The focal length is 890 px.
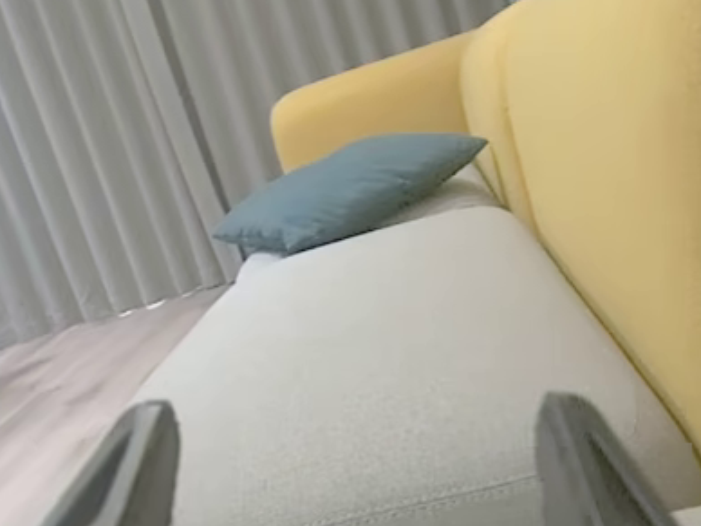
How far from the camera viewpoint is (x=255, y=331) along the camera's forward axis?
43.30 inches

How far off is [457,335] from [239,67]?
3.153m

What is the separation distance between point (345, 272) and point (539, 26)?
1.445 feet

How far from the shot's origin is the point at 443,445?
2.071 ft

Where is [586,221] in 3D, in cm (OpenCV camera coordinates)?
(24.5, -4.2, 93.9)

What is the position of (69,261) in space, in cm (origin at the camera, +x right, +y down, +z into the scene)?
(-125.7, -0.5, 398.6)

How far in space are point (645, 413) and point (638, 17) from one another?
0.271m

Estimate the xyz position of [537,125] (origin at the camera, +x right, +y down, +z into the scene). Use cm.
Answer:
(25.1, -18.3, 122.7)

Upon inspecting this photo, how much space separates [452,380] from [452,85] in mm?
2226

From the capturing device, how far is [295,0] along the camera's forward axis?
3759 millimetres

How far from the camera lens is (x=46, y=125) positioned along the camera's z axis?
387.1 centimetres

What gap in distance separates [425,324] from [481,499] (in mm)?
332

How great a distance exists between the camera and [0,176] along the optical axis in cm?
392.4

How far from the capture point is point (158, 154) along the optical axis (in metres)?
3.868

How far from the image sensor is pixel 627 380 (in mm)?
691

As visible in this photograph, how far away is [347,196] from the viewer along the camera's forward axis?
1.737 meters

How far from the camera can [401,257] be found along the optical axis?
4.236ft

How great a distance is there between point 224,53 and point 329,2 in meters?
0.480

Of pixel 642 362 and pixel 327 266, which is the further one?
pixel 327 266
